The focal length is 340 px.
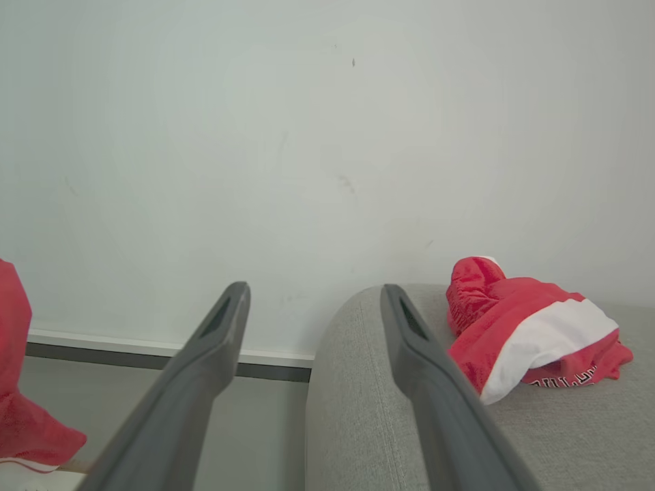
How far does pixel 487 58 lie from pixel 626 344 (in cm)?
39.4

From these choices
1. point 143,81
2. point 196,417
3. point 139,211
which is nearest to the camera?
point 196,417

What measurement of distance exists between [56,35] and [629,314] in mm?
829

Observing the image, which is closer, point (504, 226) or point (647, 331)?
point (647, 331)

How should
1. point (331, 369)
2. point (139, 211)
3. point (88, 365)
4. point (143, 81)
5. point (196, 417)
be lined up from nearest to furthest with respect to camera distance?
point (196, 417) < point (331, 369) < point (143, 81) < point (139, 211) < point (88, 365)

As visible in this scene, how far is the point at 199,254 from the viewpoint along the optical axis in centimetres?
56.8

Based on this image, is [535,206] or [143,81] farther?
[535,206]

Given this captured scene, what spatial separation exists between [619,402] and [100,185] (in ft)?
2.262

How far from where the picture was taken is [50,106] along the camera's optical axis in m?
0.463

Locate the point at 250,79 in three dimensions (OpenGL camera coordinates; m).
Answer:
(-0.106, 0.226, -0.467)

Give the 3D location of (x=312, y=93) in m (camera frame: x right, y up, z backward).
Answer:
(-0.022, 0.211, -0.478)

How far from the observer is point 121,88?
0.461 m

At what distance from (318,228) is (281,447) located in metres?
0.388

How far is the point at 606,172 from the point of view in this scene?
21.19 inches

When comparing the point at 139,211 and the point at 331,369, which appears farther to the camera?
the point at 139,211

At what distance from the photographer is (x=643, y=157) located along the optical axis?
529mm

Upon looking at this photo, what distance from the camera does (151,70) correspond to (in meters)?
0.455

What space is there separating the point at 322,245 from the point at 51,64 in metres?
0.459

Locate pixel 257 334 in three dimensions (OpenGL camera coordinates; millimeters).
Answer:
(-141, -176, -646)

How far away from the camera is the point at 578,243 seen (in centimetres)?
58.9

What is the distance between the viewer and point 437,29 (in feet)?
1.487

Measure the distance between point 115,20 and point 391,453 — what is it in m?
0.584

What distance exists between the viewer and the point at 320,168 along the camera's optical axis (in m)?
0.520
